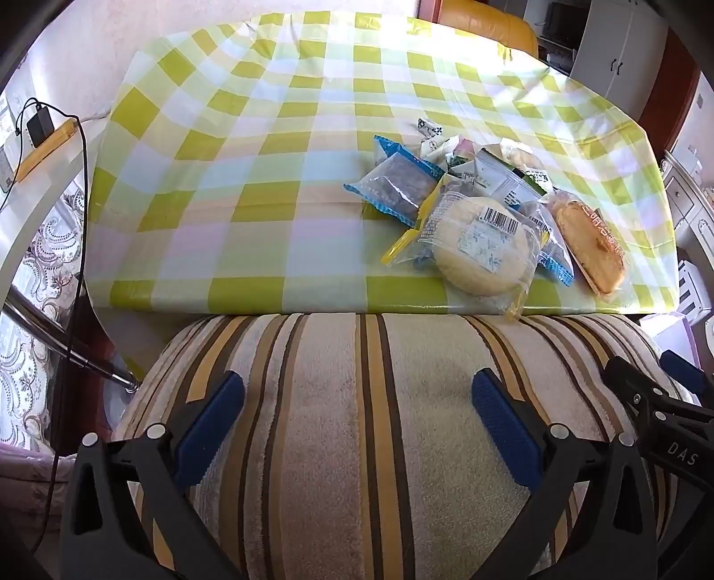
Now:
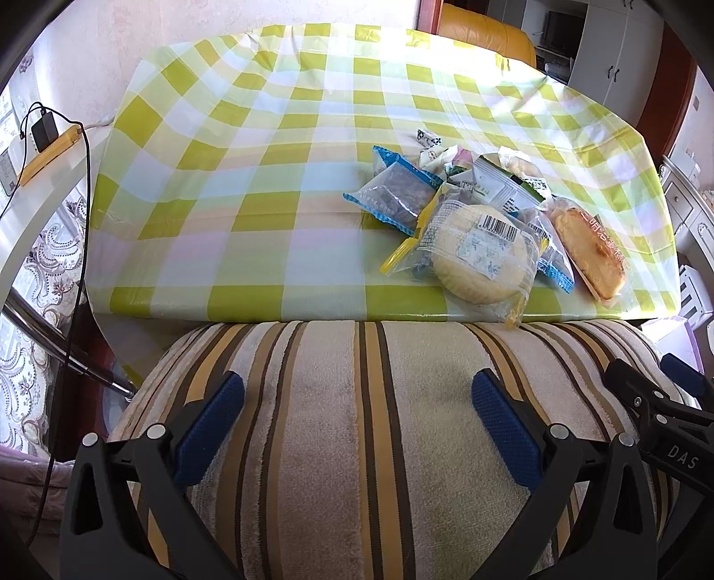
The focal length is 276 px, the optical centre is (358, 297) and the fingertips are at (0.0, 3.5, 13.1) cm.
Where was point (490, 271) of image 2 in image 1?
[491, 264]
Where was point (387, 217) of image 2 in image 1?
[388, 208]
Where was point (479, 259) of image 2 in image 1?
[480, 252]
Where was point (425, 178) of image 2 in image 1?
[426, 169]
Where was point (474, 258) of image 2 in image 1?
[475, 250]
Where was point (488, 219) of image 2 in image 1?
[489, 211]
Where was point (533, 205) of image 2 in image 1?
[534, 197]
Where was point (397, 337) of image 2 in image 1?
[398, 331]
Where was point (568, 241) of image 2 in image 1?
[569, 235]
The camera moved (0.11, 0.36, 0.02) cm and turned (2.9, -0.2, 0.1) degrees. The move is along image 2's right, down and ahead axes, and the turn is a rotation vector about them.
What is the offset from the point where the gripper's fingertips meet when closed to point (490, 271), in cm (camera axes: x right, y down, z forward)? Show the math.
Same point in image 1: (491, 264)
Lens distortion: small
Without the rotation = (491, 264) rotated by (-2.9, 0.2, -0.1) degrees = (492, 278)
Shift in y = 278 - 271 = 7 px, too small to triangulate
Depth ≈ 15.4 cm
Right of the camera ≈ 8.1 cm
Down from the camera ≈ -1.6 cm
Offset = (right, down, depth) - fingertips = (8.1, -1.6, 15.4) - (0.0, 3.5, 13.1) = (8.1, -5.1, 2.3) cm
Between the fingers? no
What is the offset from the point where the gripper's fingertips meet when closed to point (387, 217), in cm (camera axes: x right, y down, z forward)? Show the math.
Same point in image 1: (388, 208)
Lens distortion: small
Without the rotation = (388, 208) rotated by (-2.9, 0.2, -0.1) degrees = (388, 223)
Shift in y = 223 - 217 = 6 px, too small to triangulate
Depth ≈ 20.8 cm
Right of the camera ≈ 2.3 cm
Down from the camera ≈ -6.2 cm
Offset = (right, down, depth) - fingertips = (2.3, -6.2, 20.8) - (0.0, 3.5, 13.1) = (2.3, -9.7, 7.7) cm
Between the fingers? no
